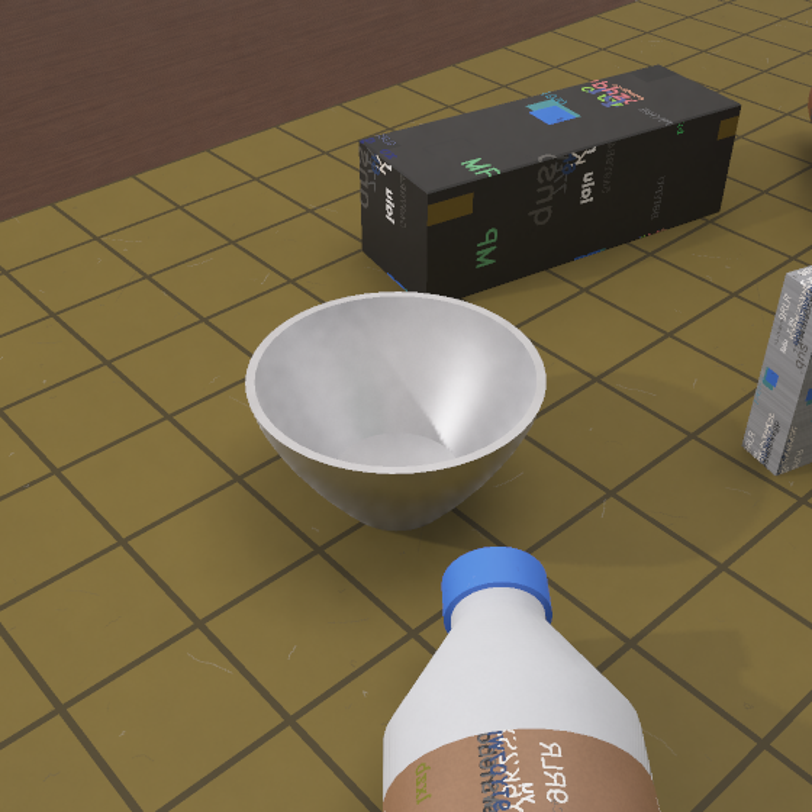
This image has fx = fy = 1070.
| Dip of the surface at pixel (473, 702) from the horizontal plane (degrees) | 19 |
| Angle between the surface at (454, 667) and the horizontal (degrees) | 39 |
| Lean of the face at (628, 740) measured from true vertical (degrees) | 40 |
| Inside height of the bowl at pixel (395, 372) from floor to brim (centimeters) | 4.5 |
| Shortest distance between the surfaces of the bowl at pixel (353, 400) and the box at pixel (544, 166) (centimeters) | 6.8 |
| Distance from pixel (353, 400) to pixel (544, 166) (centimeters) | 14.7 |
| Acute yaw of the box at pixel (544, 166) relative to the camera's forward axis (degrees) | 59 |
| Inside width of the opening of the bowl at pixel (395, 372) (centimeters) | 9.1 |
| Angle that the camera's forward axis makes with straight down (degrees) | 51 |
